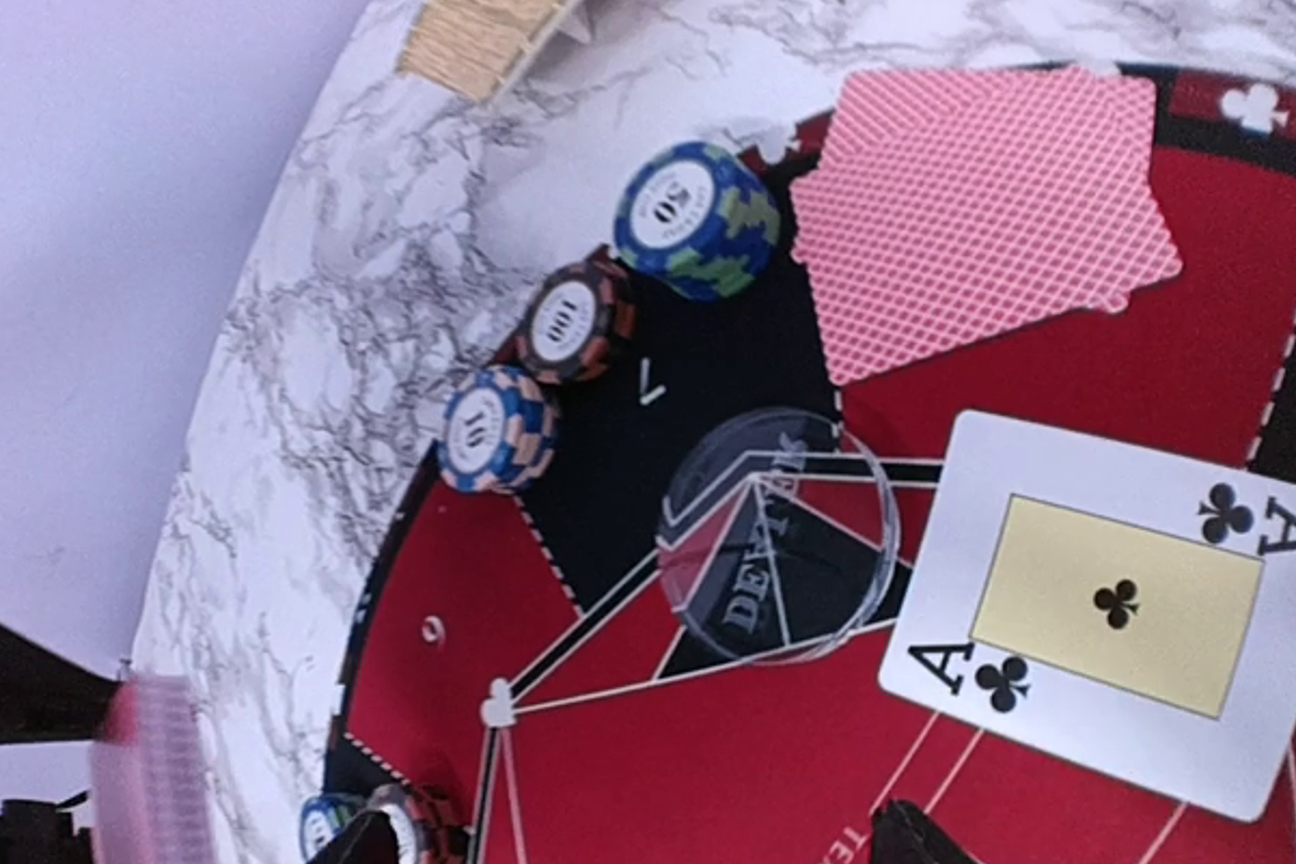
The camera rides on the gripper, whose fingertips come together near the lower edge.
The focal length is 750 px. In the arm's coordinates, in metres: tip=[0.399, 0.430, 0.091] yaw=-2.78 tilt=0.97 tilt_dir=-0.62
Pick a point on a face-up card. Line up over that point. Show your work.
Face-up card: at (1113, 608)
Where the gripper would land: (853, 784)
Error right in the image ≈ 0.059 m
Error up in the image ≈ 0.032 m
Image right, in the arm's axes = (cos(yaw), sin(yaw)) = (cos(-2.78), sin(-2.78)) = (-0.935, -0.354)
Image up, in the arm's axes = (-sin(yaw), cos(yaw)) = (0.354, -0.935)
Move = error right * image right + error up * image up = 0.059 * (-0.935, -0.354) + 0.032 * (0.354, -0.935) = (-0.044, -0.051) m
New position = tip + move = (0.399, 0.430) + (-0.044, -0.051) = (0.355, 0.379) m
Distance to move = sqrt((-0.044)^2 + (-0.051)^2) = 0.067 m
Lined up already (within 0.02 m)? 0.067 >= 0.02, so no
